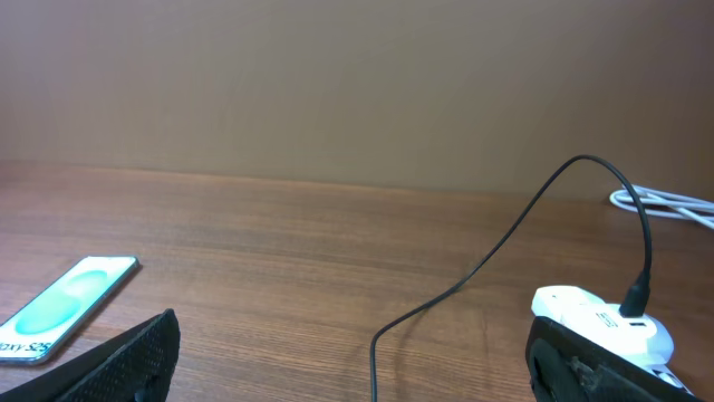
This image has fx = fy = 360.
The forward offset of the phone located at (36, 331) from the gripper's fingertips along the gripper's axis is 16.9 centimeters.
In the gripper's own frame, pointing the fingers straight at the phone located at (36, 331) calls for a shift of 28.5 centimeters to the left and 16.8 centimeters down.
